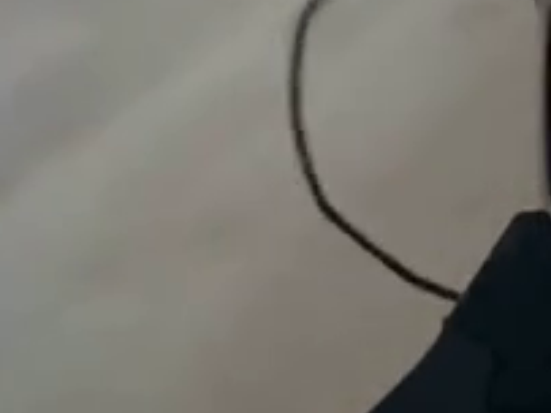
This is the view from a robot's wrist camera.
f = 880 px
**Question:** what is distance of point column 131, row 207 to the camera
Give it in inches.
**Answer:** 12.2

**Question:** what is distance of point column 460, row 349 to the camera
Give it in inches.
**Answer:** 2.8

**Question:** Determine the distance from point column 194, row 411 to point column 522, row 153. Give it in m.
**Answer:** 0.141

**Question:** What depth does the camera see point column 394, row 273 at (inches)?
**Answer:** 11.0

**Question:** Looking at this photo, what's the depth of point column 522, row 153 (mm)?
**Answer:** 309

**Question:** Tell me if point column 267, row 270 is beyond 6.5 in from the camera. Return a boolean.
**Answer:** True

